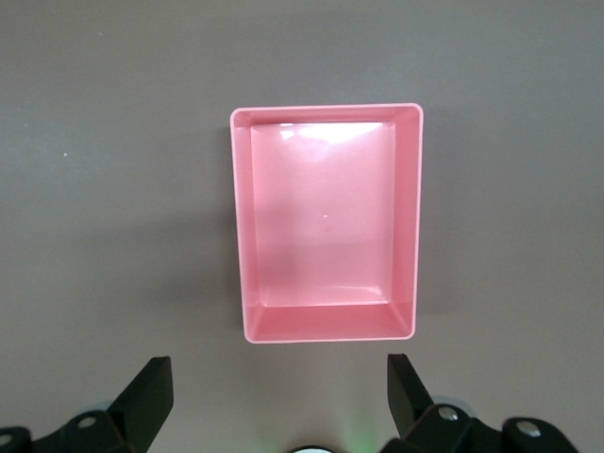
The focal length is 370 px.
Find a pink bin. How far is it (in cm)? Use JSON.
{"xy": [327, 175], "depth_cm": 56.5}
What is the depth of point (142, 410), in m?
0.12
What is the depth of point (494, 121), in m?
0.55
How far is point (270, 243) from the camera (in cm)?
58.9
